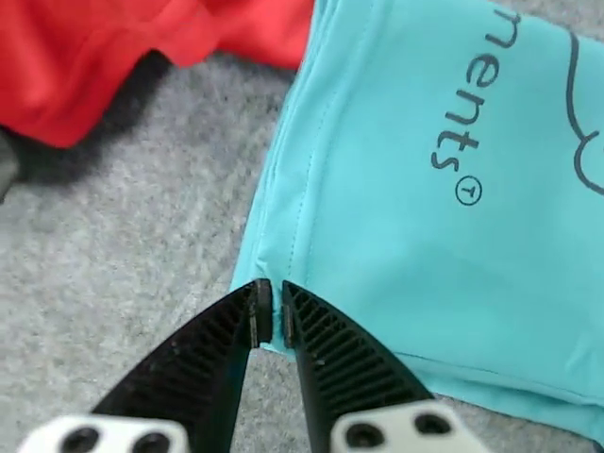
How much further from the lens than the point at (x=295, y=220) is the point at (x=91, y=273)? ~1.1 in
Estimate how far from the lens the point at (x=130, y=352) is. ~7.4 in
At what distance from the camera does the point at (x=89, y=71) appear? ~5.5 in
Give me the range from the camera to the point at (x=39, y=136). ~5.6 in
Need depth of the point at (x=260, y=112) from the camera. ~6.9 in
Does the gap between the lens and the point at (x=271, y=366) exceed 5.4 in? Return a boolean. True
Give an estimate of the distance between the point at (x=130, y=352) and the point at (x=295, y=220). ~3.8 in
